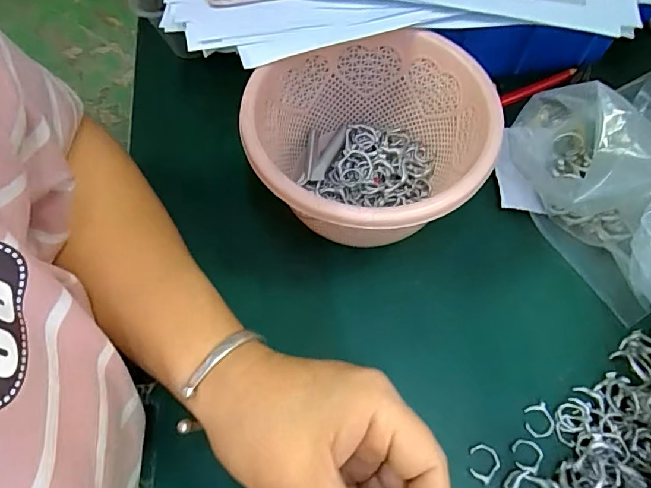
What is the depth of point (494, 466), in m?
0.268
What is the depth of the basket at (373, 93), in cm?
30.8
